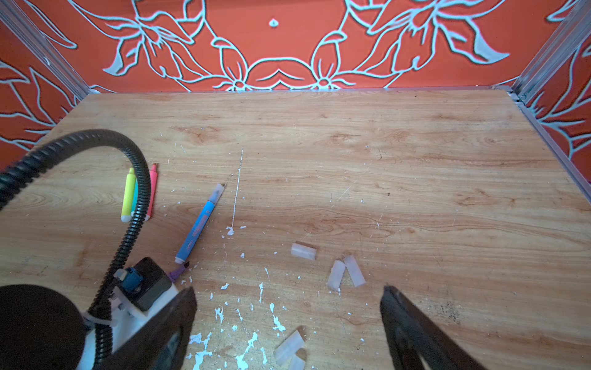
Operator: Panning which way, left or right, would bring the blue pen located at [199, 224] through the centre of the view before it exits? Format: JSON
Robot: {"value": "left"}
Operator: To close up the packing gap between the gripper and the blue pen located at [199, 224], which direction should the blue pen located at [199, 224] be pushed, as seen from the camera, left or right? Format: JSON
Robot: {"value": "right"}
